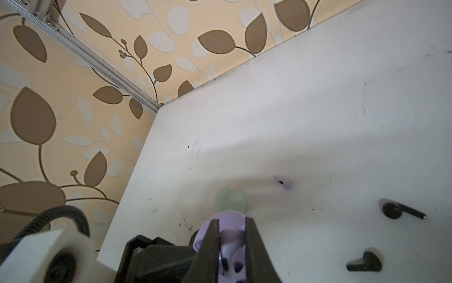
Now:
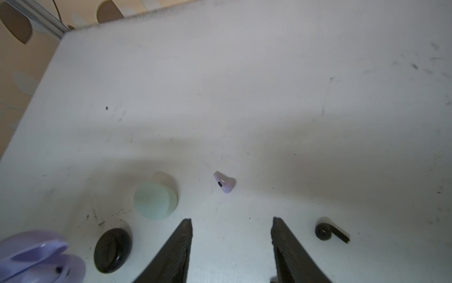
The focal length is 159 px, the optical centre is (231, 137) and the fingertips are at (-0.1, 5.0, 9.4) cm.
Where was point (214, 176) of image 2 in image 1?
[274, 178]
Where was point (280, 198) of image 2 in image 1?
[339, 188]
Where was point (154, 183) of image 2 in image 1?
[228, 190]
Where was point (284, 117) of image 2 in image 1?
[327, 122]
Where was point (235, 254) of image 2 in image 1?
[306, 243]
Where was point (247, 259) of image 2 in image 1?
[318, 246]
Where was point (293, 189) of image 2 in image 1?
[350, 178]
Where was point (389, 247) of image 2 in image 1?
out of view
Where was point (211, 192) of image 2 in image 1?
[274, 192]
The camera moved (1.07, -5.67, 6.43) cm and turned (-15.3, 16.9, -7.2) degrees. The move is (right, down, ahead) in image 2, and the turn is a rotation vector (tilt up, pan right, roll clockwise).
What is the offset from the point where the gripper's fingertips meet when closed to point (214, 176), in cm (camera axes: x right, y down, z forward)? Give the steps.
Match in image 1: (274, 178)
Lens distortion: small
Corrected for the turn = (274, 178) rotated by (15.3, -16.9, 7.2) degrees = (223, 136)
Disparity in y = 136 − 176 = -40 px
Pixels from centre = 136 − 137 = -1 px
Depth = (focal length × move down − pixels from centre × move ahead) / disparity = (159 × (-5.67) − (-1) × 6.43) / (-40) = (-901.53 − (-6.43)) / (-40) = -895.1 / (-40) = 22.4 cm
Right of the camera ≈ -2.5 cm
Down from the camera ≈ 5.2 cm
Offset = (right, down, depth) − fingertips = (-2.5, 5.2, 22.4) − (-0.1, 5.0, 9.4) = (-2.4, 0.2, 13.0) cm
Would the fingertips close on that exact spot? no
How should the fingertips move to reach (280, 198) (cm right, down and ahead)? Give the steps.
Match in image 1: (339, 188)
Lens distortion: small
Corrected for the turn = (339, 188) rotated by (15.3, -16.9, 7.2) degrees = (274, 148)
Disparity in y = 148 − 198 = -50 px
Pixels from centre = 148 − 137 = 11 px
Depth = (focal length × move down − pixels from centre × move ahead) / disparity = (159 × (-5.67) − 11 × 6.43) / (-50) = (-901.53 − 70.73) / (-50) = -972.26 / (-50) = 19.4 cm
Right of the camera ≈ 6.0 cm
Down from the camera ≈ 7.1 cm
Offset = (right, down, depth) − fingertips = (6.0, 7.1, 19.4) − (-0.1, 5.0, 9.4) = (6.1, 2.1, 10.0) cm
Would the fingertips close on that exact spot? no
